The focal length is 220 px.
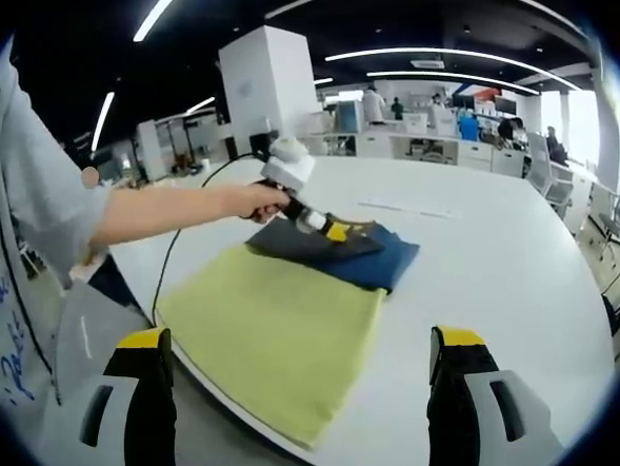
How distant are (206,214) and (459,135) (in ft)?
8.446

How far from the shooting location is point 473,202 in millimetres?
550

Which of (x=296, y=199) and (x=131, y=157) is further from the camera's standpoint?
(x=131, y=157)

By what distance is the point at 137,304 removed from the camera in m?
0.364

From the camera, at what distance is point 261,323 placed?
306mm

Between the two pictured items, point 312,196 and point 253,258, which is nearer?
point 253,258

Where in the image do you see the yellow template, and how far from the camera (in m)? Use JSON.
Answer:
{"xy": [273, 344], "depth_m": 0.271}

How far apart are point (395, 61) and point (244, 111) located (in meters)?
4.729

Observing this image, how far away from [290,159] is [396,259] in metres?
0.247

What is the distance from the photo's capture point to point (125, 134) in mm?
4287

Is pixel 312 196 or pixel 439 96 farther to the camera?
pixel 439 96

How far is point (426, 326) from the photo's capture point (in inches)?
10.13

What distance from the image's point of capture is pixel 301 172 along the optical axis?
1.055 ft

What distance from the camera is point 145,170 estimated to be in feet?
16.897

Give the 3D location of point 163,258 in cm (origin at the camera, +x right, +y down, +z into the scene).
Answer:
(-39.1, 6.9, 50.4)

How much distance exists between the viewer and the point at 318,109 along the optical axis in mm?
3330

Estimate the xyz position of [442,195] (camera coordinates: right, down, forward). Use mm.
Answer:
(423, -119, 614)

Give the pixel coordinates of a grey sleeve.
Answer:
[41, 180]

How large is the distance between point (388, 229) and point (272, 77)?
2921 mm
